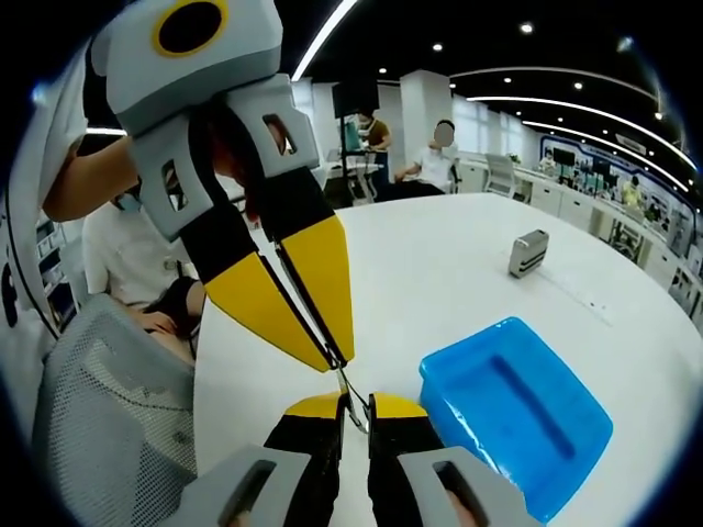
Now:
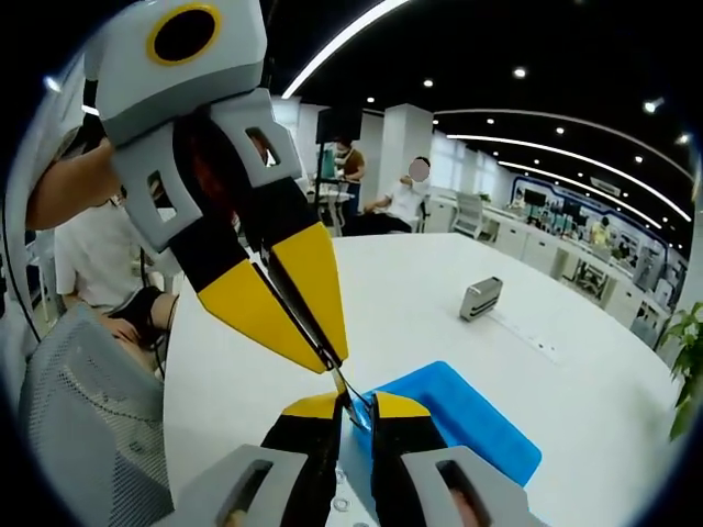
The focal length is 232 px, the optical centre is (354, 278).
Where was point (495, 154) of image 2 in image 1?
[518, 114]
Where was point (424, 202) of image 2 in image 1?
[455, 166]
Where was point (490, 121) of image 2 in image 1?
[507, 80]
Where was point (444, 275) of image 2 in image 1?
[486, 232]
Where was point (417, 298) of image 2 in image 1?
[463, 256]
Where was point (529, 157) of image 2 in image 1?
[553, 115]
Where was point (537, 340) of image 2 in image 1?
[588, 299]
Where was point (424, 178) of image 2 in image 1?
[450, 143]
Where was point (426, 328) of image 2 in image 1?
[476, 287]
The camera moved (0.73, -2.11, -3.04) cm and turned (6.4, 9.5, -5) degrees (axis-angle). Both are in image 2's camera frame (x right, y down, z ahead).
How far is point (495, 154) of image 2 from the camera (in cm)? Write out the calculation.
In image 1: (518, 114)
Lens distortion: too large to triangulate
Depth ≈ 461.6 cm
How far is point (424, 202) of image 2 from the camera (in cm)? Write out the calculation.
In image 1: (455, 166)
Lens distortion: too large to triangulate
Depth ≈ 230.9 cm
